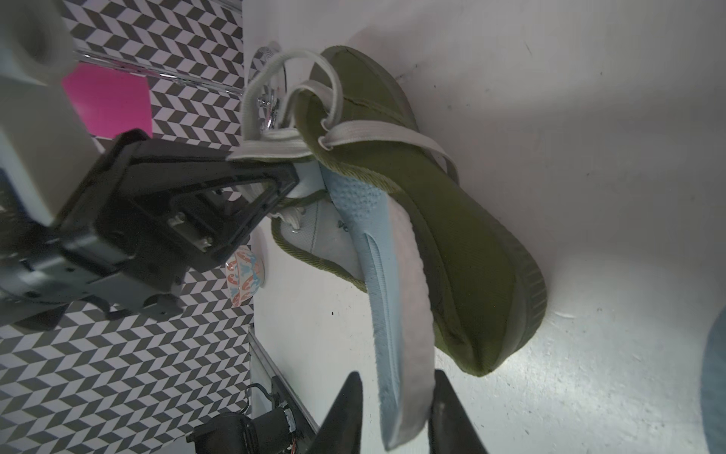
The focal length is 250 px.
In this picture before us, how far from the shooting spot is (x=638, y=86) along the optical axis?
0.347 ft

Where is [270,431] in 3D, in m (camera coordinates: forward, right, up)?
(0.407, -0.161, -0.297)

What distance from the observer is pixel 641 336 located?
0.110m

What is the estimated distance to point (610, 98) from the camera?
11.2 centimetres

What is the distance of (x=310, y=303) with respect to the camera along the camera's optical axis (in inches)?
13.67

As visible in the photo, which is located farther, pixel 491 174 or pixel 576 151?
pixel 491 174

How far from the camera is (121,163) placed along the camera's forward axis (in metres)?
0.134

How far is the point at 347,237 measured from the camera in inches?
7.07

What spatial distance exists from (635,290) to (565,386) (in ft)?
0.188

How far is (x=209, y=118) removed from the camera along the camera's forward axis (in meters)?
0.589

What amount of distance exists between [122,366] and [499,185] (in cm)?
78.9

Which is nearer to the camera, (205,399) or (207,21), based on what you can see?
(207,21)

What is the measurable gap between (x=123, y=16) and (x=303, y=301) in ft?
1.947

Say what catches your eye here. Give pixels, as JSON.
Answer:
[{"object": "light blue insole", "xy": [392, 294]}]

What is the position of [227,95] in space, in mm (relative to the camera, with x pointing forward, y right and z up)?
(597, -338, 302)

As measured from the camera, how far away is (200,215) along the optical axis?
15.4 cm

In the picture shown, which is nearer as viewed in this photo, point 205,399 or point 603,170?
point 603,170

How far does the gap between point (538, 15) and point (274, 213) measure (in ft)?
0.598
